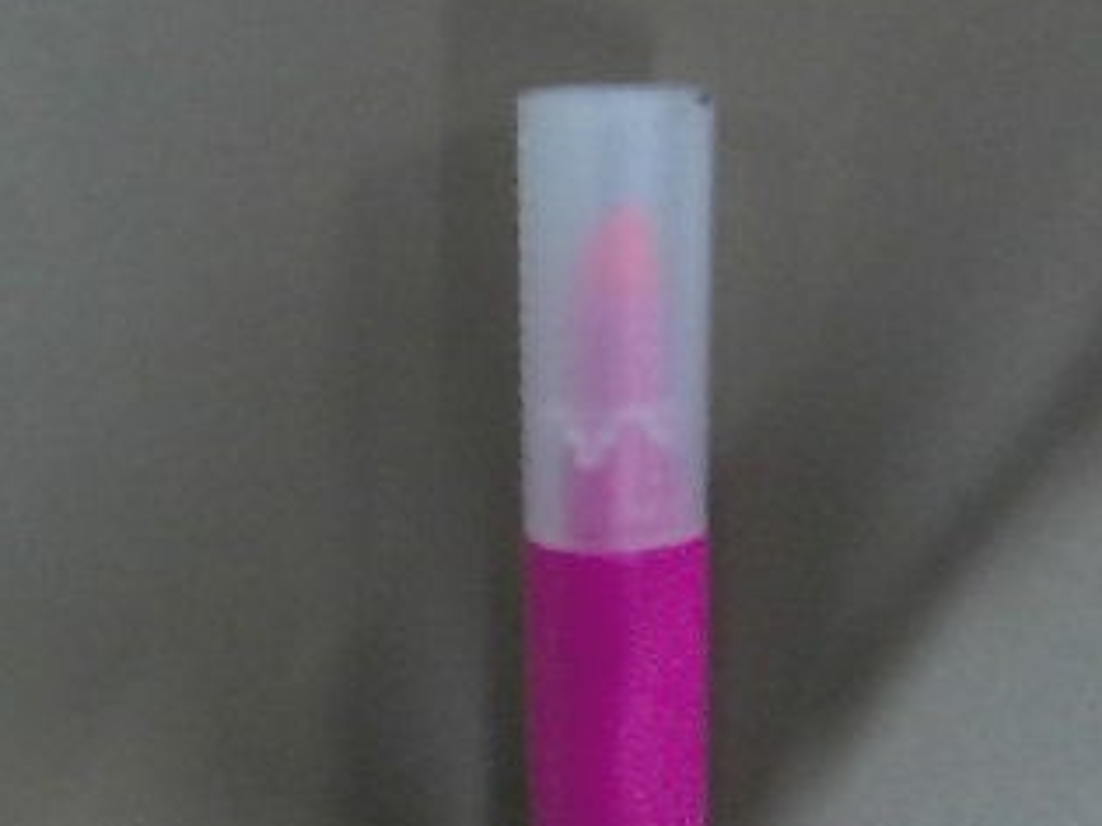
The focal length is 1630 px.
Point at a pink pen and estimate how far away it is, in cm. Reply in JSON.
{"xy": [617, 159], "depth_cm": 12.4}
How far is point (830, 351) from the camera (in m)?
0.140
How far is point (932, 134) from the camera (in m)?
0.135
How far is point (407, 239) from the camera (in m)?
0.141
